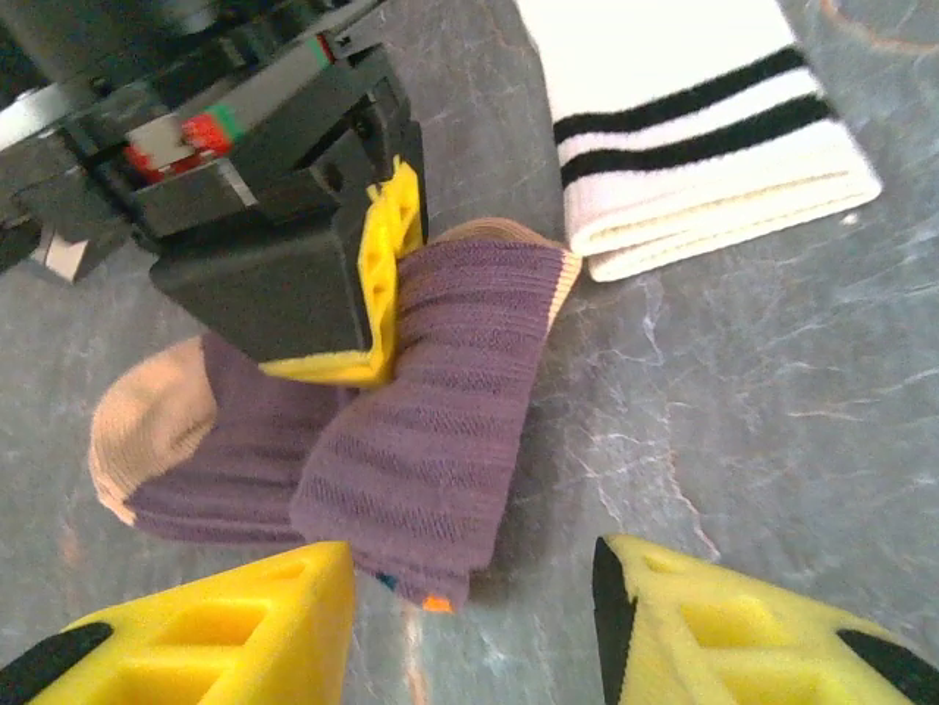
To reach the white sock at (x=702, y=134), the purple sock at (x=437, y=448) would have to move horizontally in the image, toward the right.
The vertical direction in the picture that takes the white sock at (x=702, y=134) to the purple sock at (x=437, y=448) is down.
